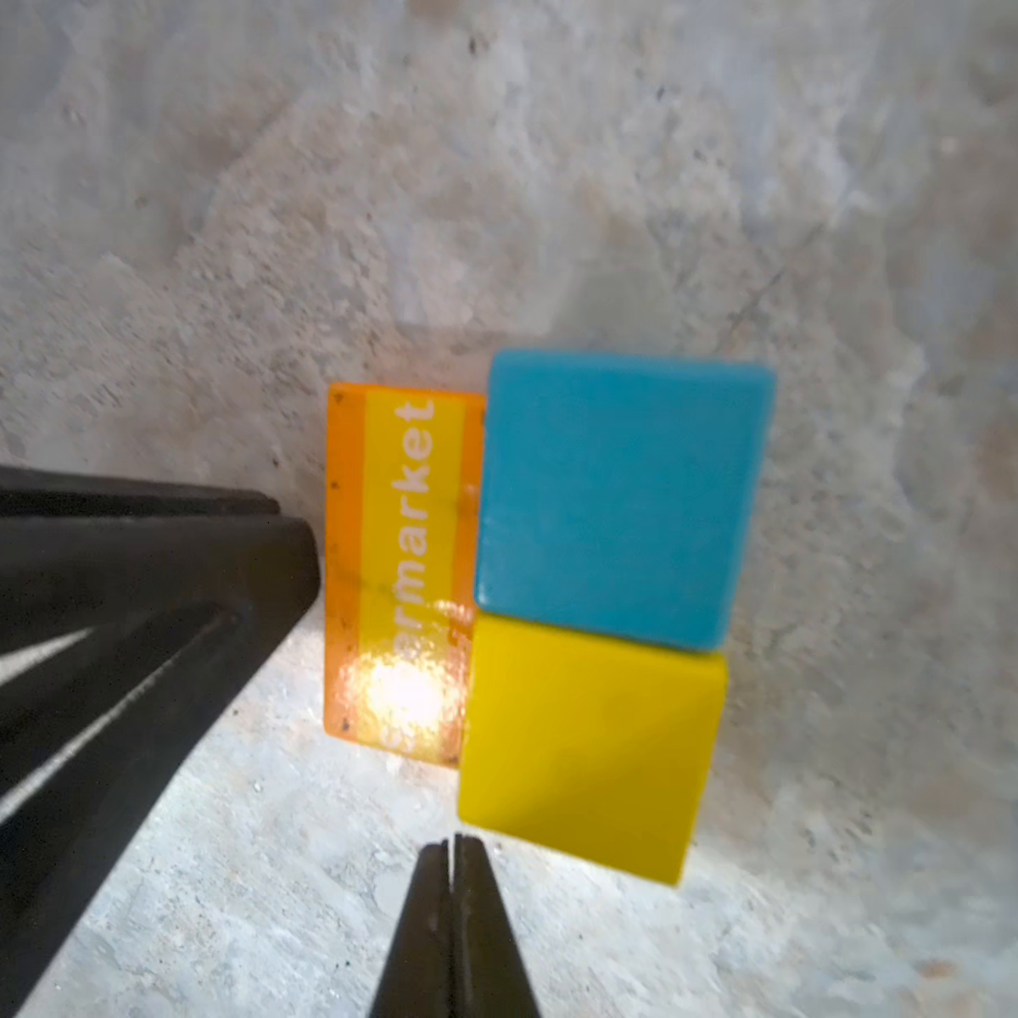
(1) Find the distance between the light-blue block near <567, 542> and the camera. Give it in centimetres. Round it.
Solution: Depth: 7 centimetres.
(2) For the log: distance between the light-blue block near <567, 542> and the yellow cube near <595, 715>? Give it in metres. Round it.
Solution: Approximately 0.02 metres.
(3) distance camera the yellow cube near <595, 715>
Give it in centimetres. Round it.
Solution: Looks like 7 centimetres.
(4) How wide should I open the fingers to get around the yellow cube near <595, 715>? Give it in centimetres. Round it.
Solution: Somewhere near 3 centimetres.
